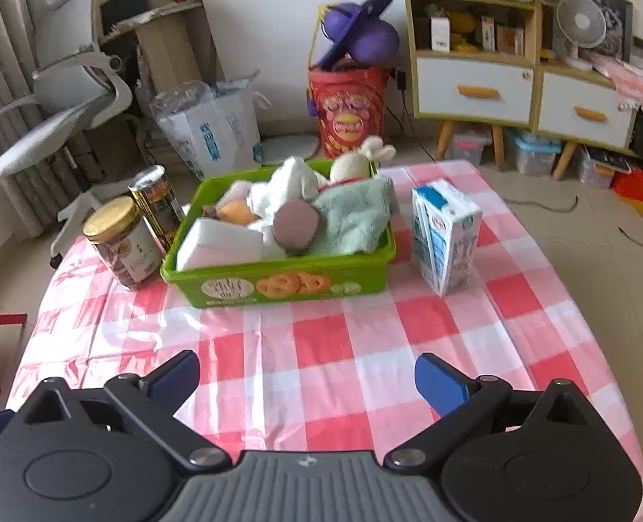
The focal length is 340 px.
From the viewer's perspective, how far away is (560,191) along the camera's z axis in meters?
0.943

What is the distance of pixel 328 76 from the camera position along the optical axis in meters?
0.973

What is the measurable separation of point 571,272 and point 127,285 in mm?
967

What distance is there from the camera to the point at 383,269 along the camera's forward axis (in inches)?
13.33

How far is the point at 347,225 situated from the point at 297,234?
5.2cm

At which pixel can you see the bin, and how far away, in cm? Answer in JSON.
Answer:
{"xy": [277, 279], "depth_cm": 34.7}

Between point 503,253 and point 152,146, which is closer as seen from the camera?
point 503,253

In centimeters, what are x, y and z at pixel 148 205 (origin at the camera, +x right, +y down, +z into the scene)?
(-21.9, -7.2, 39.3)

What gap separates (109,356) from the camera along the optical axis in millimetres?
352

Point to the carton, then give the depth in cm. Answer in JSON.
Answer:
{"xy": [445, 238], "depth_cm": 30.6}

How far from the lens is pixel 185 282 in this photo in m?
0.340

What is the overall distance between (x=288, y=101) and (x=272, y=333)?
122.6 centimetres

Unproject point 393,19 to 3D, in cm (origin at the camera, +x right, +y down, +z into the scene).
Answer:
(25.8, -83.9, 95.6)

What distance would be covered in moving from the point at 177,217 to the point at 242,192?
9.4 cm

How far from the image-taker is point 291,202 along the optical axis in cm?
34.4

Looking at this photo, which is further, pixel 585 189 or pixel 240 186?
pixel 585 189

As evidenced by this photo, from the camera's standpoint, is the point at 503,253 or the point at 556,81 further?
the point at 556,81

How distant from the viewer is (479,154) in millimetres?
1044

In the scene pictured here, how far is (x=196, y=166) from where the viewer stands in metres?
1.167
